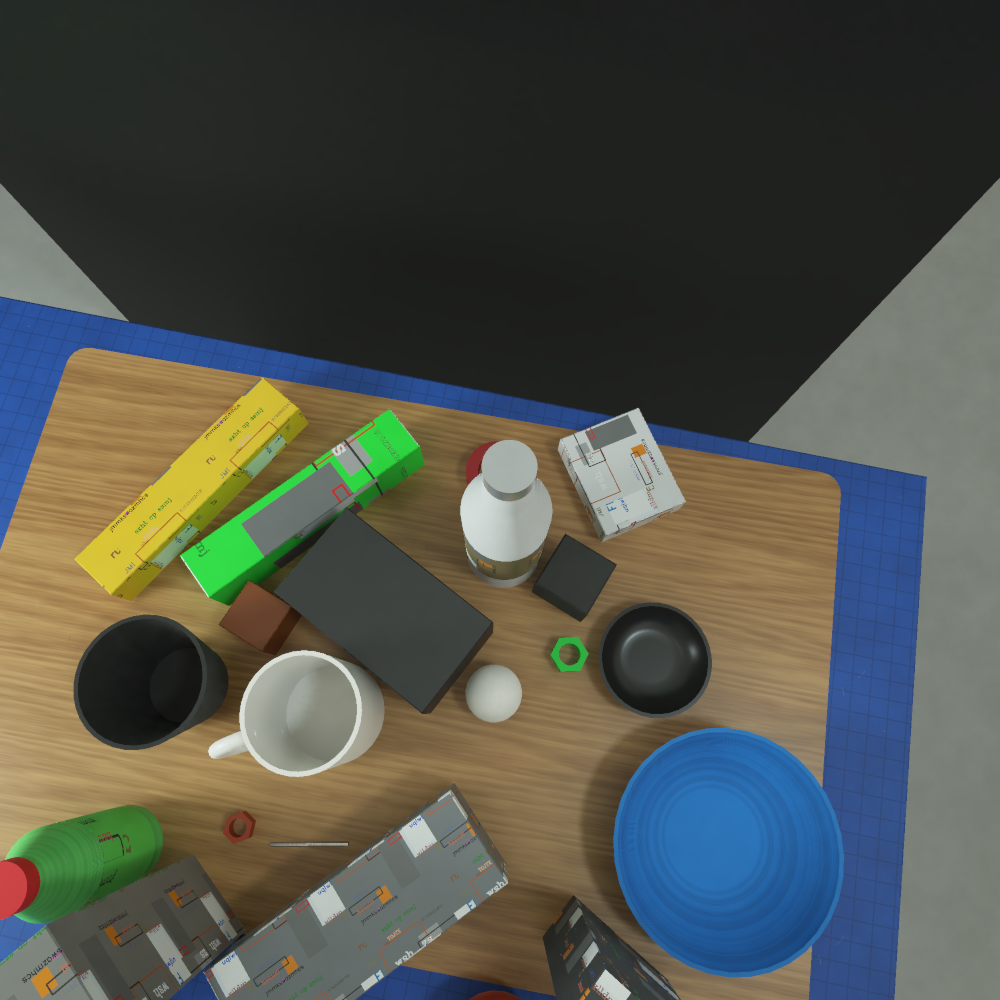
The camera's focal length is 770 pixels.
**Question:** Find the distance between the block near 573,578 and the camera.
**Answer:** 586 millimeters

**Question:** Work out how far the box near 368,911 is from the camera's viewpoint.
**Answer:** 504 millimeters

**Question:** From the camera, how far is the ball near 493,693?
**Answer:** 566 millimeters

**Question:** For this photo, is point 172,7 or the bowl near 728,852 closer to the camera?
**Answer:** the bowl near 728,852

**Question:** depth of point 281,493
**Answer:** 598 millimeters

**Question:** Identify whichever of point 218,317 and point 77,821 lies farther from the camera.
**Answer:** point 218,317

